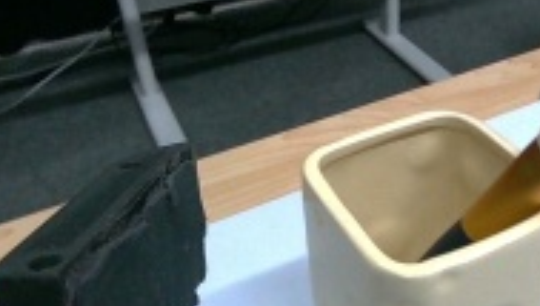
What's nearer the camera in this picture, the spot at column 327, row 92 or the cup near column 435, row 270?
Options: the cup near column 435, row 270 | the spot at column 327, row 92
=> the cup near column 435, row 270
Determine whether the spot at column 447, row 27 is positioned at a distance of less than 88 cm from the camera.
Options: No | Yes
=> No
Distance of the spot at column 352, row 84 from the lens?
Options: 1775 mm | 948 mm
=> 1775 mm
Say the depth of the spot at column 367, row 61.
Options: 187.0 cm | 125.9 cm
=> 187.0 cm
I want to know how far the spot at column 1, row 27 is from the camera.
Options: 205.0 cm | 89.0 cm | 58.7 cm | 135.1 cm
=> 205.0 cm
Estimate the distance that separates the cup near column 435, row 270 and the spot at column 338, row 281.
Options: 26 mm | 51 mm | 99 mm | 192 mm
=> 51 mm
